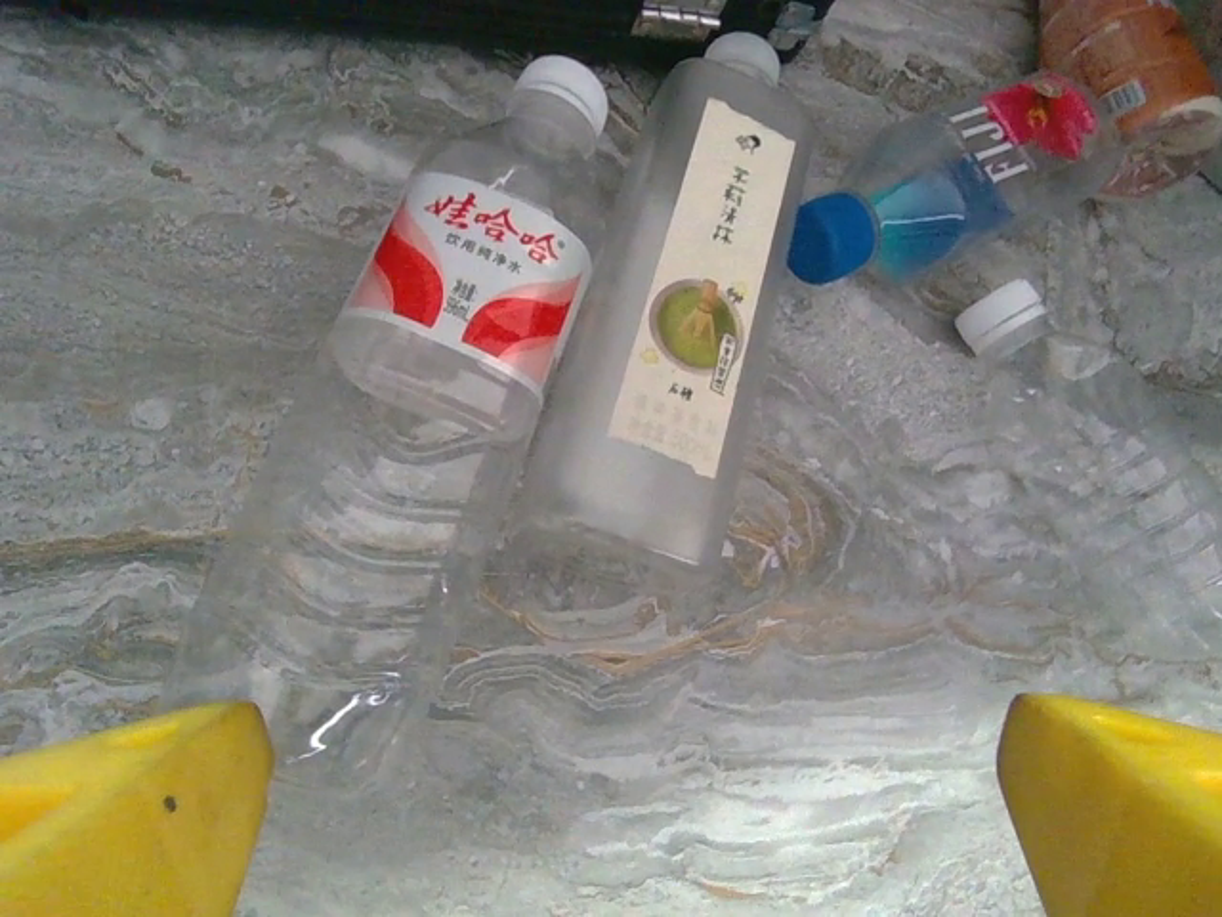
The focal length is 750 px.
### Dragging the mouse pointer from the blue cap @ 833,243 to the white cap @ 554,75 in this image, which way would it move, left or right? Answer in JSON.
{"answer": "left"}

### Would the NumPy slice img[:, img.shape[1] // 2:] include the blue-capped bottle @ 948,180? Answer in JSON.
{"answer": "yes"}

